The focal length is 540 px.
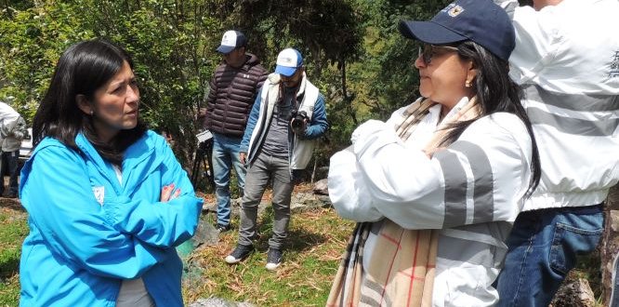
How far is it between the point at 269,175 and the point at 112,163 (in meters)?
2.95

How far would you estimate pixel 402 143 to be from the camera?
1605 millimetres

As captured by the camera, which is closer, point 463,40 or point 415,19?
point 463,40

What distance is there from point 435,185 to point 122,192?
4.26ft

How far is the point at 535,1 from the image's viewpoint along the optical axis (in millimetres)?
2385

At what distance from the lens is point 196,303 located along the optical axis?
388 cm

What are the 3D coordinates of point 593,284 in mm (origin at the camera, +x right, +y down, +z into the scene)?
(2322, 1068, 4418)

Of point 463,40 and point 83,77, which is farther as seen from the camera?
point 83,77

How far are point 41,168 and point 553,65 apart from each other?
6.59 ft

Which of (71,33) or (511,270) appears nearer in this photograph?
(511,270)

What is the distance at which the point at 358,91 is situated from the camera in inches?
351

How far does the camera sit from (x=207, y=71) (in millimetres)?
8109

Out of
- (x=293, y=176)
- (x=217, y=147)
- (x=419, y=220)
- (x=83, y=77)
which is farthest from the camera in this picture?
(x=217, y=147)

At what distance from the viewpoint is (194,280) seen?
4945mm

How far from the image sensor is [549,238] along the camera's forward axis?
2295 millimetres

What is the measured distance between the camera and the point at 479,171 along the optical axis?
1452 mm

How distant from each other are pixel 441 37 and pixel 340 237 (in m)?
4.58

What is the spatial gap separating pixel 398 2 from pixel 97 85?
18.0ft

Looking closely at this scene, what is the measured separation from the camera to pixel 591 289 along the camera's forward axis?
418cm

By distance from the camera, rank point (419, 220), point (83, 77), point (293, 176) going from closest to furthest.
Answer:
point (419, 220), point (83, 77), point (293, 176)

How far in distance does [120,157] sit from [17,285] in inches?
142

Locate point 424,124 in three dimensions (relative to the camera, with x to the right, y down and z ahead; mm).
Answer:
(383, -98, 1802)

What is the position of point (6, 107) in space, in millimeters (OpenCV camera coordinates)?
(-4338, -660, 7746)
